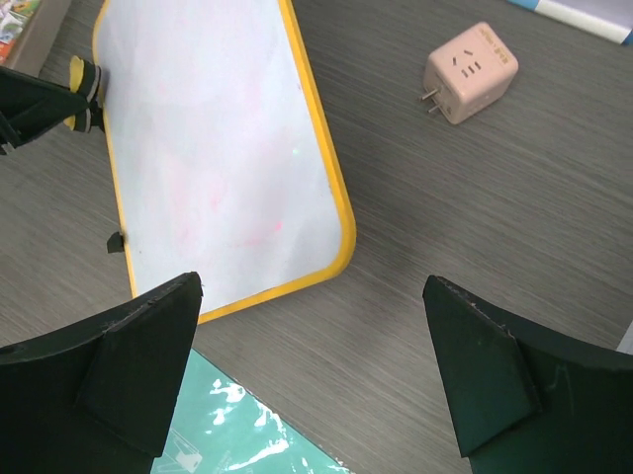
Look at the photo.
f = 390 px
Work out how far the spot at pixel (x=441, y=243) is from the camera's viewpoint. Use mm. Answer in a sentence.
The depth is 372 mm.
Quick one: depth of the spot at pixel (x=290, y=38) in mm? Tell me briefly.
Somewhere near 217 mm.
how far away is the spot at pixel (x=492, y=395) from the spot at pixel (x=269, y=125)
Use mm. Tell me briefly.
189 mm or so.
depth from camera for the spot at pixel (x=492, y=395)
Use mm. Tell me briefly.
Estimated at 92 mm.
